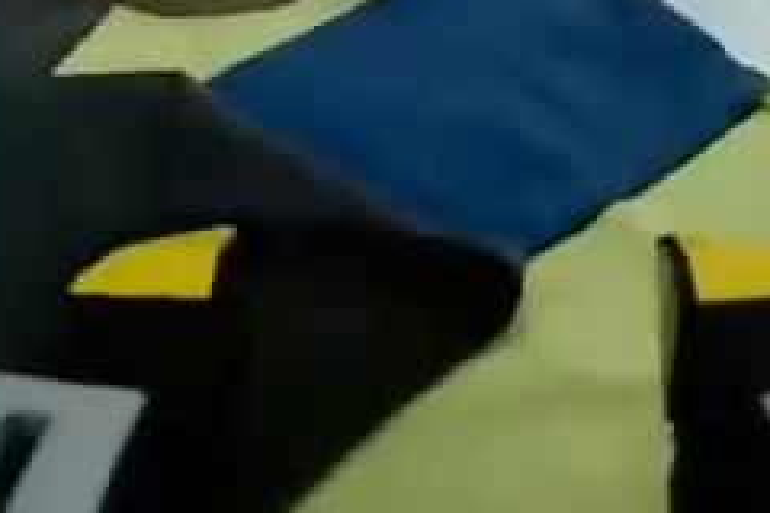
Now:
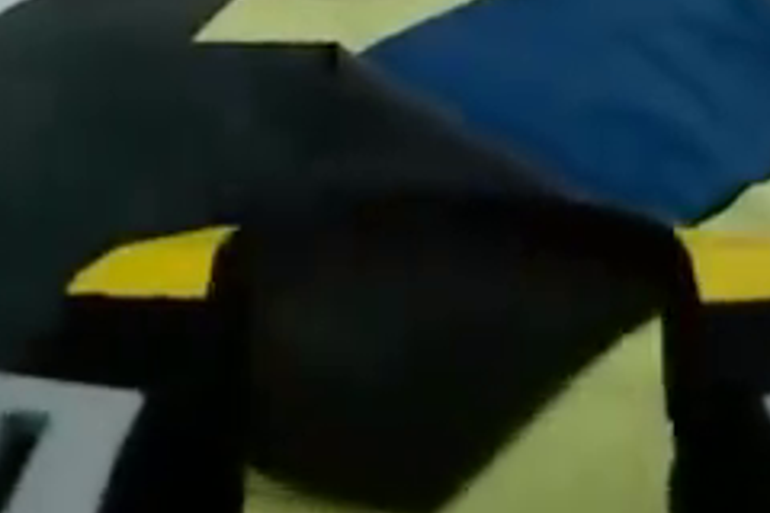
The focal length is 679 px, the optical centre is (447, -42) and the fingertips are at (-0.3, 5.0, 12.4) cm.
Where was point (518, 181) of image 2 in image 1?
[352, 206]
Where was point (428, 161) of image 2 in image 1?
[265, 188]
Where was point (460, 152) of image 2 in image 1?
[299, 177]
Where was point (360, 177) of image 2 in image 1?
[195, 206]
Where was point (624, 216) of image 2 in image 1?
[463, 240]
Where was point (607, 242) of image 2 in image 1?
[443, 267]
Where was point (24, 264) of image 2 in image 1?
out of view
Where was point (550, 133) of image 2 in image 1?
[395, 154]
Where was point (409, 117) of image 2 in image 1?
[250, 144]
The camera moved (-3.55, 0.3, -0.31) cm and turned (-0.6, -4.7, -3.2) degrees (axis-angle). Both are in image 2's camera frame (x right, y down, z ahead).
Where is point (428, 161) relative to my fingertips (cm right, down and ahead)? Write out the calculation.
Same point in image 1: (265, 188)
Lens distortion: too large to triangulate
Depth ≈ 18.9 cm
Right of the camera ≈ -0.5 cm
Down from the camera ≈ 5.9 cm
From the fingertips = (right, down, depth) - fingertips = (-0.5, 5.9, 18.9) - (-0.3, 5.0, 12.4) = (-0.2, 0.9, 6.5) cm
Between the fingers? no
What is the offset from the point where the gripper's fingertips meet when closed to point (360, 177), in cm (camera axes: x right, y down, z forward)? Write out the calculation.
Same point in image 1: (195, 206)
Lens distortion: too large to triangulate
Depth ≈ 17.9 cm
Right of the camera ≈ -2.4 cm
Down from the camera ≈ 6.1 cm
From the fingertips = (right, down, depth) - fingertips = (-2.4, 6.1, 17.9) - (-0.3, 5.0, 12.4) = (-2.1, 1.1, 5.5) cm
Between the fingers? no
